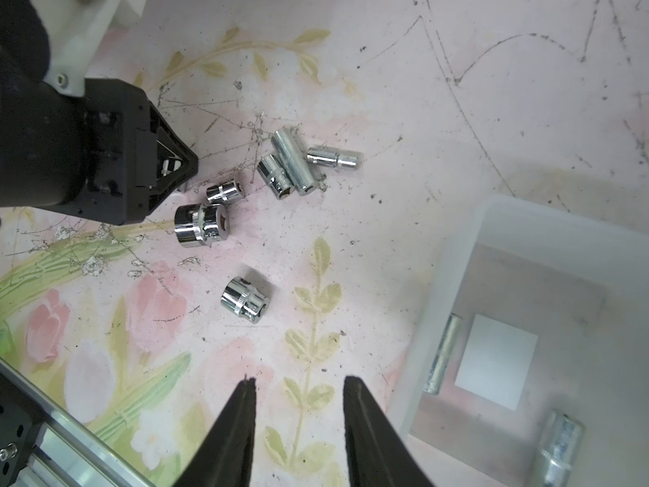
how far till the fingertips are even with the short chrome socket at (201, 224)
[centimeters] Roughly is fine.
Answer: 12 cm
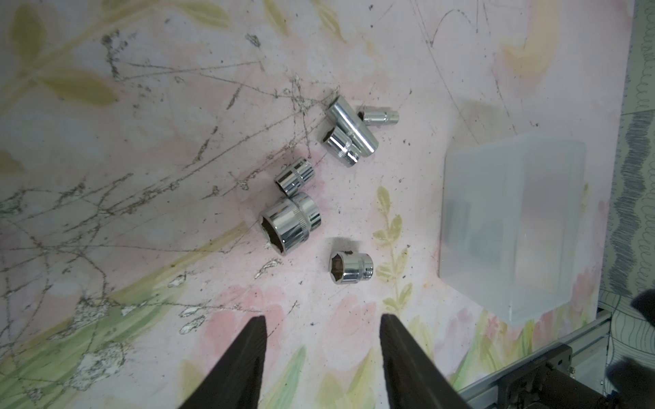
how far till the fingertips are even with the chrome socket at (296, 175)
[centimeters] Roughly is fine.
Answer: 8 cm
